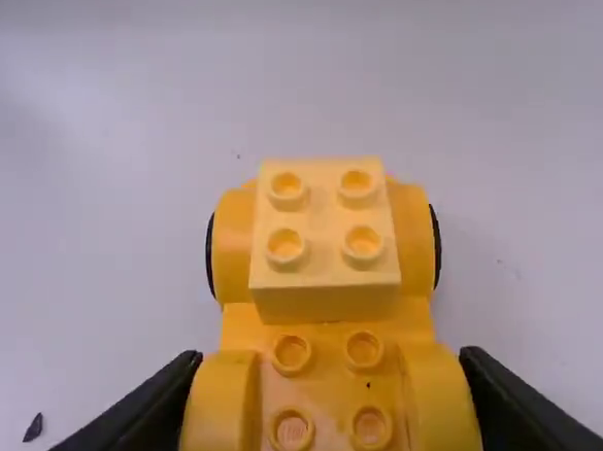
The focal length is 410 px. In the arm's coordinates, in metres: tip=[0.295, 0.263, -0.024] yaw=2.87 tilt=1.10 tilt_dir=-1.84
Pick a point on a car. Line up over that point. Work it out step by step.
Car: at (329, 335)
Where the gripper would land: (334, 373)
Gap right in the image: about -0.001 m
Gap up in the image: about 0.004 m
Image right, in the arm's axes = (cos(yaw), sin(yaw)) = (cos(2.87), sin(2.87)) = (-0.963, 0.268)
Image up, in the arm's axes = (-sin(yaw), cos(yaw)) = (-0.268, -0.963)
Move = gap right * image right + gap up * image up = -0.001 * (-0.963, 0.268) + 0.004 * (-0.268, -0.963) = (0.000, -0.004) m
Target = tip + move = (0.295, 0.263) + (0.000, -0.004) = (0.295, 0.259) m
Length of the move = sqrt(0.000^2 + (-0.004)^2) = 0.004 m
Lined up before moving (within 0.02 m)? 0.004 < 0.02, so yes
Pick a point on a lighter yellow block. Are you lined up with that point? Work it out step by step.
Lighter yellow block: at (323, 220)
Where the gripper would land: (334, 373)
Gap right in the image: about -0.001 m
Gap up in the image: about 0.023 m
Image right, in the arm's axes = (cos(yaw), sin(yaw)) = (cos(2.87), sin(2.87)) = (-0.963, 0.268)
Image up, in the arm's axes = (-sin(yaw), cos(yaw)) = (-0.268, -0.963)
Move = gap right * image right + gap up * image up = -0.001 * (-0.963, 0.268) + 0.023 * (-0.268, -0.963) = (-0.005, -0.022) m
Target = tip + move = (0.295, 0.263) + (-0.005, -0.022) = (0.290, 0.241) m
Length of the move = sqrt((-0.005)^2 + (-0.022)^2) = 0.023 m
Lined up (within 0.02 m)? 0.023 >= 0.02, so no
